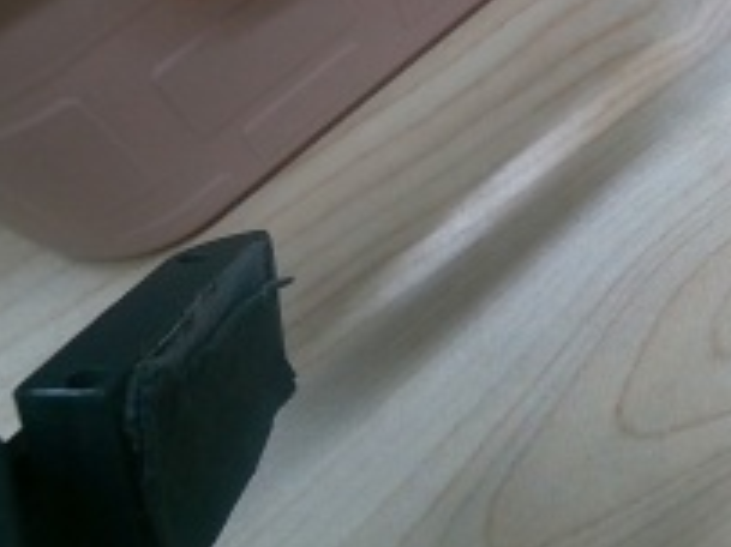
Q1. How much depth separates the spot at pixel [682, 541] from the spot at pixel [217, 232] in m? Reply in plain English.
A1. That's about 0.044m.

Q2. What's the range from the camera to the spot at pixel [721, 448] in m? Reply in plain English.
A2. Estimated at 0.122m.

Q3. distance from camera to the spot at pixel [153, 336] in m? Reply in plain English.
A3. The spot at pixel [153, 336] sits about 0.081m away.

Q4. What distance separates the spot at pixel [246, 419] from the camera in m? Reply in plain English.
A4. I'd say 0.093m.

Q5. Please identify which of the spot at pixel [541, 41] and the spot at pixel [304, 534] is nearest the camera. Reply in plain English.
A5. The nearer one is the spot at pixel [304, 534].

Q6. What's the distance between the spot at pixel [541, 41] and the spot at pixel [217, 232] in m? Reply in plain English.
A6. Just about 0.077m.

